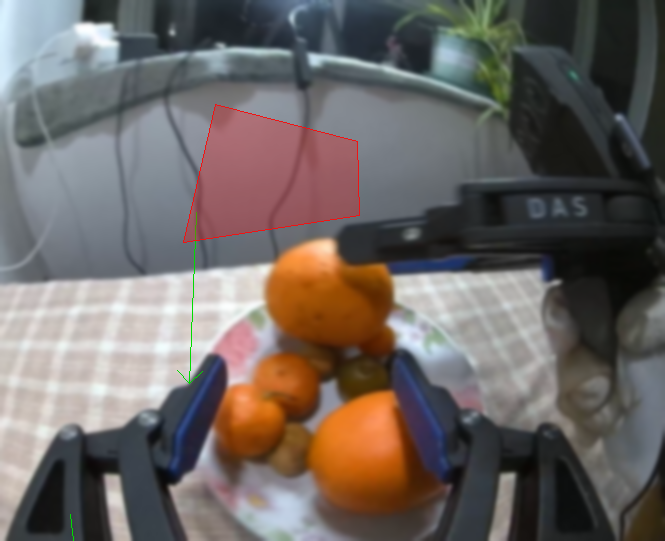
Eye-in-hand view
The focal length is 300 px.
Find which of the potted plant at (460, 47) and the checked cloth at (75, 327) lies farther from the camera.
The potted plant
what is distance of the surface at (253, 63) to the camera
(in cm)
27.8 cm
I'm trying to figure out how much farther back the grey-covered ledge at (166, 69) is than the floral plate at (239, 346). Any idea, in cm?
7.4 cm
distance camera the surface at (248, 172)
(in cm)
37.8 cm
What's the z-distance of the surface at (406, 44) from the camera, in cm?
84.1 cm
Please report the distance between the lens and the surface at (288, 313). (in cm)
15.2 cm
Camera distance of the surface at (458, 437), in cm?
6.8 cm
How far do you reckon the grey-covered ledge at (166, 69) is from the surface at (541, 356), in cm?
51.3 cm
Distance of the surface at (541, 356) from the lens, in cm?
23.7 cm
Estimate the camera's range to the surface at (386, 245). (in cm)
11.5 cm
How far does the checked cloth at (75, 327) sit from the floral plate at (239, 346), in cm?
15.4 cm
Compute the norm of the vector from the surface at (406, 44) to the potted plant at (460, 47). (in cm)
65.8 cm
